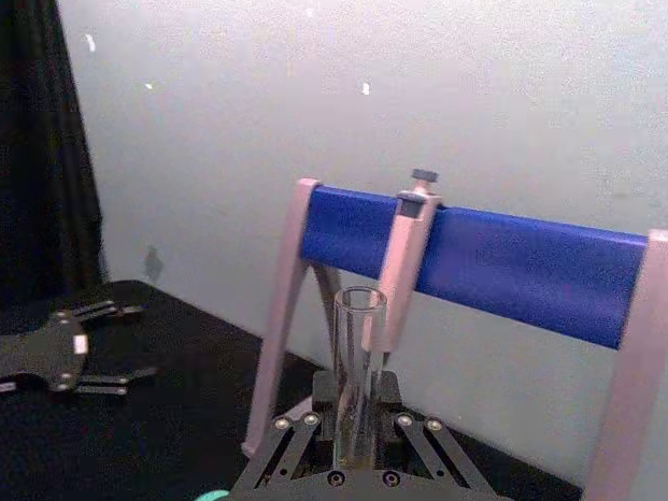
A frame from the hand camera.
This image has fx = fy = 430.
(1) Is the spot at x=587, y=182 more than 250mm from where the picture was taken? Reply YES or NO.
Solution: YES
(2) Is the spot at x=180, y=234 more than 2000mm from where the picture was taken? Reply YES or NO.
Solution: NO
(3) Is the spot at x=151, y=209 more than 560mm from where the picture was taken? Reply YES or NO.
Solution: YES
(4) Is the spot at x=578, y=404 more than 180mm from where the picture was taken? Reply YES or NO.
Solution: YES
